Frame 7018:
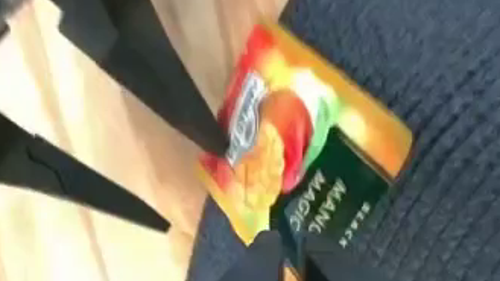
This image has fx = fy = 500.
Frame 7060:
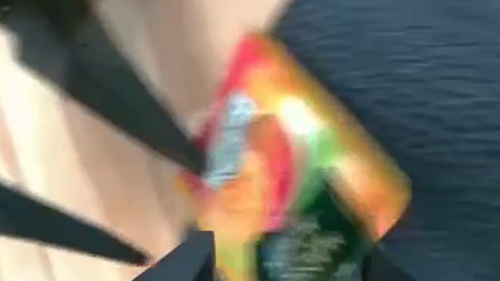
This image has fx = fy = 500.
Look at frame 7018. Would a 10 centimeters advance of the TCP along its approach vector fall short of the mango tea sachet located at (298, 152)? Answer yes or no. no
